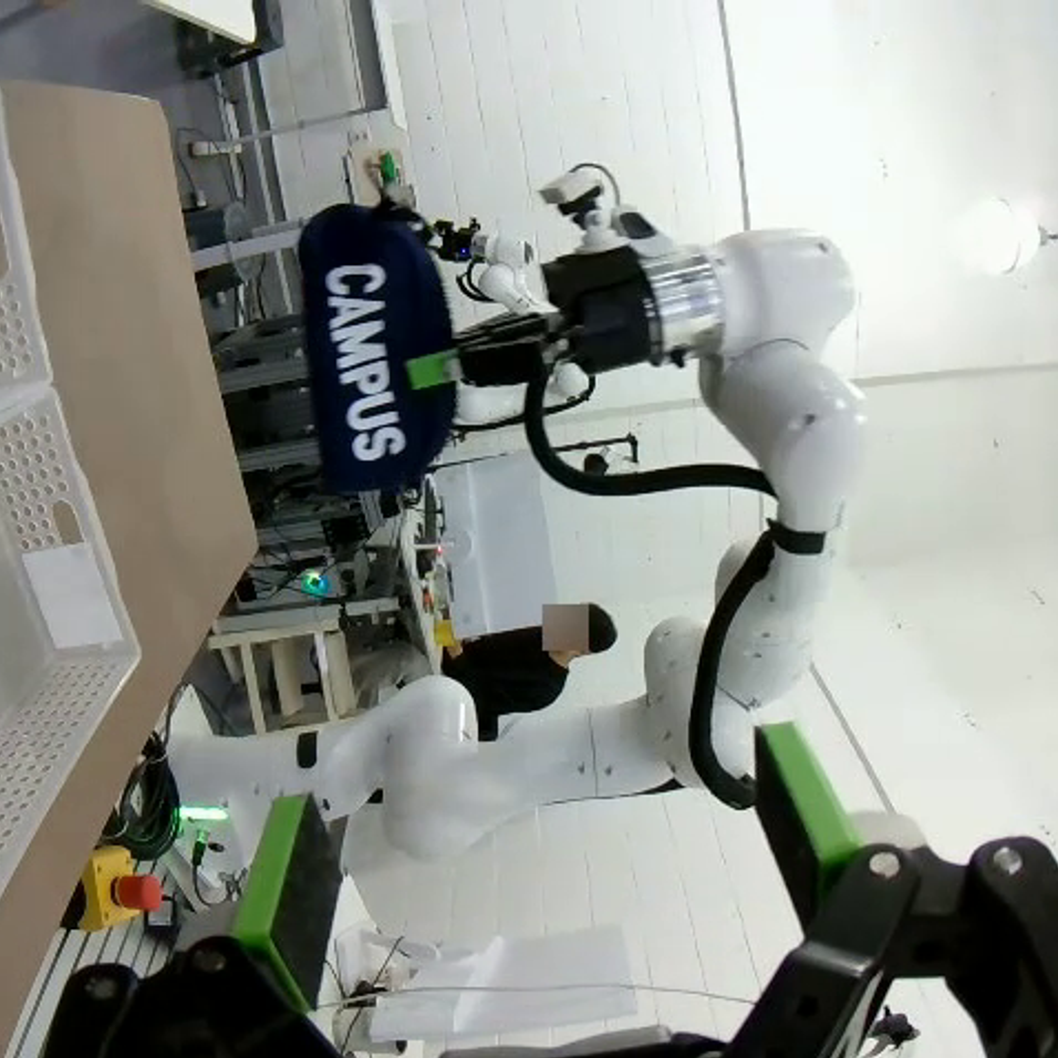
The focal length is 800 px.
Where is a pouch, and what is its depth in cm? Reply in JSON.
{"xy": [364, 357], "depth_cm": 54.8}
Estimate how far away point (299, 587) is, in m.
2.851
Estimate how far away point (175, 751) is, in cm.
91.3
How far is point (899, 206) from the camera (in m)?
3.661
